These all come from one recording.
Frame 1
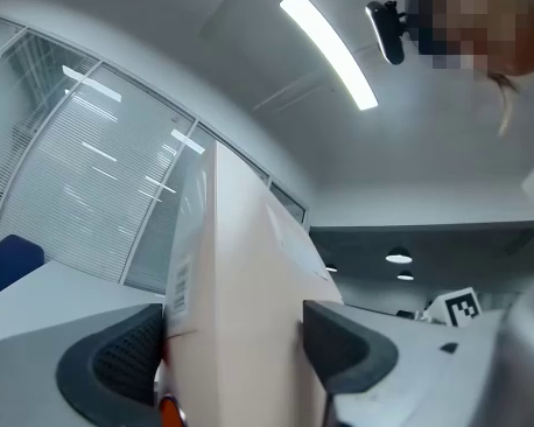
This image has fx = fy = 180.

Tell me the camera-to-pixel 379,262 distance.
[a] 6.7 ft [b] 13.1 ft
b
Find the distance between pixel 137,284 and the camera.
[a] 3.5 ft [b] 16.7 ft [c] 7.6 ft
a
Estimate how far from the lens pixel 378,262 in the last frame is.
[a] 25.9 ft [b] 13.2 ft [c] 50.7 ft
b
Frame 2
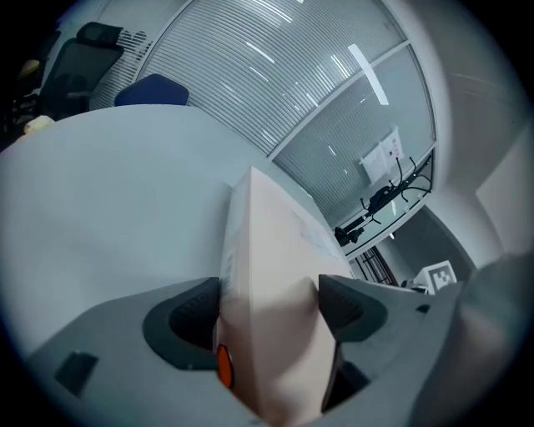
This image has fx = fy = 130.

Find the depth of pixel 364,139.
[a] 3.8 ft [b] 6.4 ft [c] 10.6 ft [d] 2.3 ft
d
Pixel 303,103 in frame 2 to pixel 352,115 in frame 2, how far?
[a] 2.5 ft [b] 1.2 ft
b
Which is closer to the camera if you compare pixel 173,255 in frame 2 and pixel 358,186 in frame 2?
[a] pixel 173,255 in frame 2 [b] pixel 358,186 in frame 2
a
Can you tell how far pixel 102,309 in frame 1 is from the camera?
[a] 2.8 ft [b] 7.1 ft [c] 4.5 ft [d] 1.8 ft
d
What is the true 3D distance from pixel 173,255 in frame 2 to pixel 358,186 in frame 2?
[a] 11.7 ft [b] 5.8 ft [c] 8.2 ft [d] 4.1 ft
d
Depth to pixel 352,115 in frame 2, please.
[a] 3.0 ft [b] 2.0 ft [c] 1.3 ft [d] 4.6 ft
b
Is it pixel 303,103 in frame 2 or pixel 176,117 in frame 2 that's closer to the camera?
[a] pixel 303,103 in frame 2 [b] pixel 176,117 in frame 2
b
